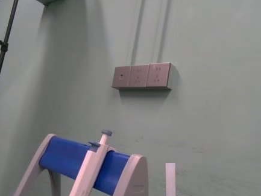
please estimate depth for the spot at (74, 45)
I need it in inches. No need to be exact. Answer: The range from the camera to the spot at (74, 45) is 50 inches.
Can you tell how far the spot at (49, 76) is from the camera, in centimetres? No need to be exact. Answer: The spot at (49, 76) appears at a camera distance of 138 centimetres.
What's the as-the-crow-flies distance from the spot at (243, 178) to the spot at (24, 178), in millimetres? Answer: The real-world distance between the spot at (243, 178) and the spot at (24, 178) is approximately 544 millimetres.
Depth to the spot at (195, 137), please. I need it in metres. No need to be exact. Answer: In camera coordinates, the spot at (195, 137) has a depth of 0.72 metres.
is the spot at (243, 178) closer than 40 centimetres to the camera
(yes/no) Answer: No
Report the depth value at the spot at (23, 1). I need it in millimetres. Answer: Relative to the camera, the spot at (23, 1) sits at a depth of 1842 millimetres.
